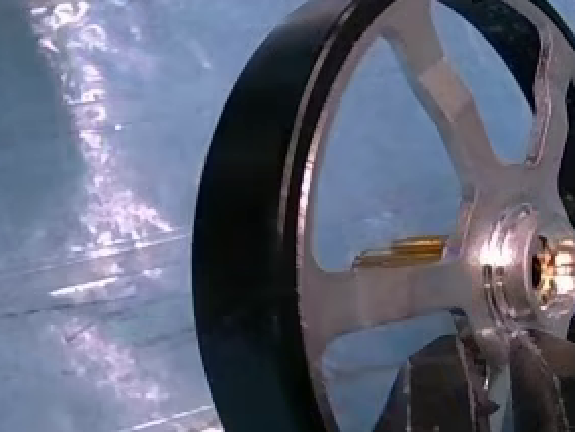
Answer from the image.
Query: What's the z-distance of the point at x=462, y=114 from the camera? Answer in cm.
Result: In this image, the depth of the point at x=462, y=114 is roughly 11.0 centimeters.
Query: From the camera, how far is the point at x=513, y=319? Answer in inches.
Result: The z-distance from the camera to the point at x=513, y=319 is 4.3 inches.
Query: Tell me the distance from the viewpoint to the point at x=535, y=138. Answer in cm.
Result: The point at x=535, y=138 lies at roughly 12.4 centimeters from the camera.
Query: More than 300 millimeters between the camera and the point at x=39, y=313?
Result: No
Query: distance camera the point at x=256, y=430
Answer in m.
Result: The point at x=256, y=430 has a depth from the camera of 0.091 meters.
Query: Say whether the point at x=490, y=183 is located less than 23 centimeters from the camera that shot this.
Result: Yes
